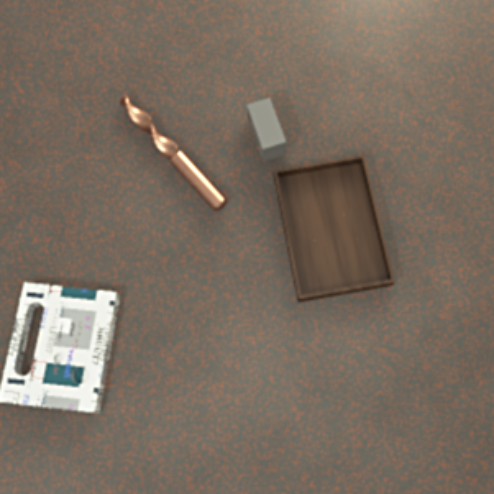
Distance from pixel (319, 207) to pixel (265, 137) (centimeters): 6
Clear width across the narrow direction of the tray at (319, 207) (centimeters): 6
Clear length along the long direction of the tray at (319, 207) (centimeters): 9
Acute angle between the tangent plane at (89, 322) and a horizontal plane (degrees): 0
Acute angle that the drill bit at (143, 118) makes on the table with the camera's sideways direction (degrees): 49
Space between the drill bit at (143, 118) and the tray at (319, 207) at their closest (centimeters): 4
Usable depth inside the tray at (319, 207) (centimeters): 1
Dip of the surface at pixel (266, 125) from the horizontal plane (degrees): 1
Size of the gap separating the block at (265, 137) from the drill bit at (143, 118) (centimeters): 4
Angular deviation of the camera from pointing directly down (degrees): 15
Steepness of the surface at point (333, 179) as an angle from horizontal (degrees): 0
